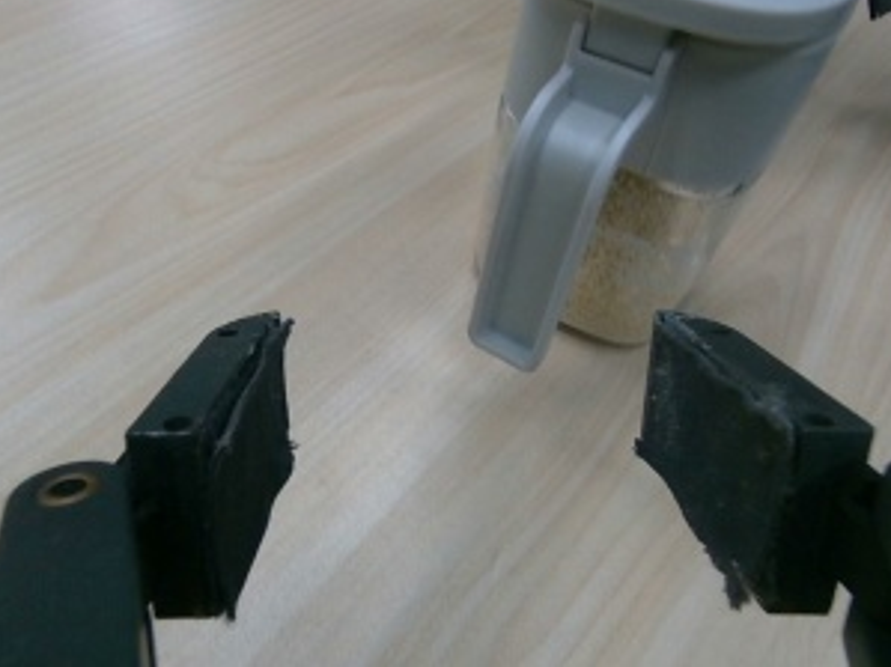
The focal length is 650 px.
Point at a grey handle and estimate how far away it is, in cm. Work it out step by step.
Position in the image: (537, 221)
Edge pixels: (483, 346), (611, 63)
Size in the image = √((611 - 483)² + (346 - 63)²) = 311 px
Real size ≈ 7.7 cm
Distance = focal length · real size / size in the image = 650 · 7.7 / 311 = 16.1 cm
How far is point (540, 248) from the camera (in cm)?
15.4
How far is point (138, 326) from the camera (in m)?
0.20
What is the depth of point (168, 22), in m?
0.34
